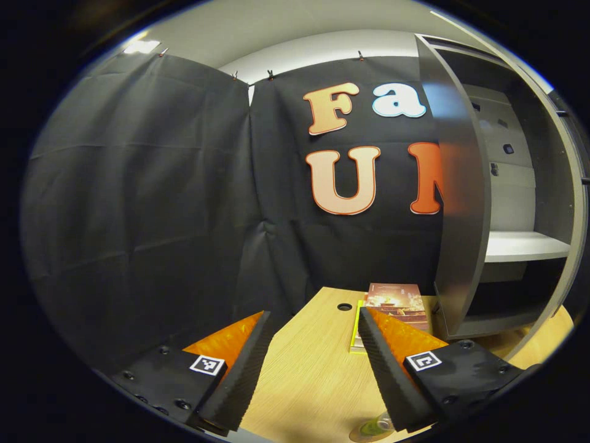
3D distance between the grey cabinet at (460, 246) and the point at (230, 111) - 1.022 metres
the grey cabinet at (460, 246) camera distance - 0.322 metres
the point at (385, 107) z distance from camera - 0.615 metres
range to the point at (316, 250) - 0.894 metres
the point at (230, 111) distance to camera - 0.744 metres
